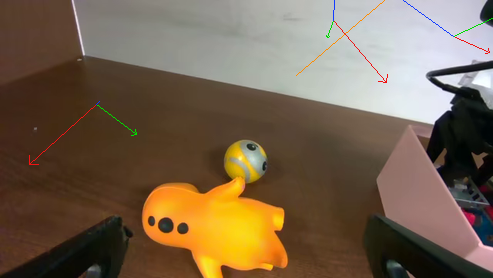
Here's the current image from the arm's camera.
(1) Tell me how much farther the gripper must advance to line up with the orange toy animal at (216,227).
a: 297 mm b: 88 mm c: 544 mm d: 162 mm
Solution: b: 88 mm
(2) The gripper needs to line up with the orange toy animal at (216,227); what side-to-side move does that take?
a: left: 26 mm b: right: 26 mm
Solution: a: left: 26 mm
